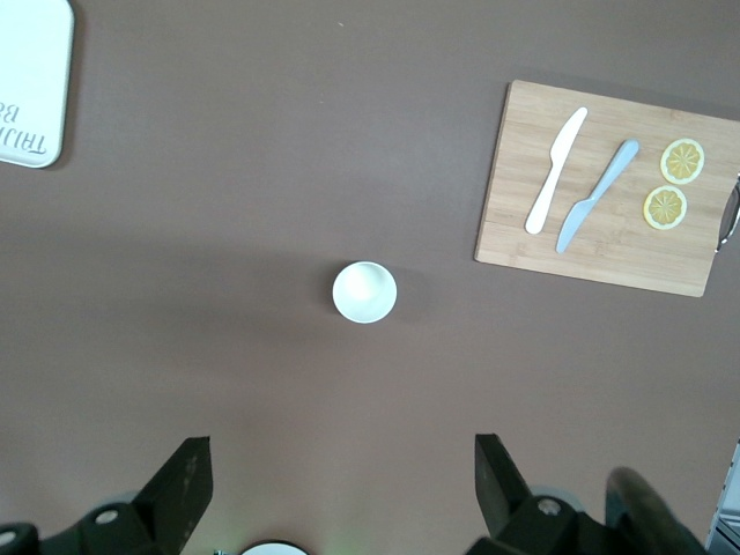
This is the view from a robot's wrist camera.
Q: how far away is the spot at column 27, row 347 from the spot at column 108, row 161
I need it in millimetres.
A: I get 292mm.
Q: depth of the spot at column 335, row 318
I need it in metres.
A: 0.633m from the camera.
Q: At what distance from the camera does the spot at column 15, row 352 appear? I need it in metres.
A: Close to 0.630m.
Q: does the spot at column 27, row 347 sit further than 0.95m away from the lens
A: nope
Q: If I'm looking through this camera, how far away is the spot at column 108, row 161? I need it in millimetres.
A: The camera is 589mm from the spot at column 108, row 161.
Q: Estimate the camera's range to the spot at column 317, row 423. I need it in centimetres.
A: It's roughly 65.9cm from the lens.
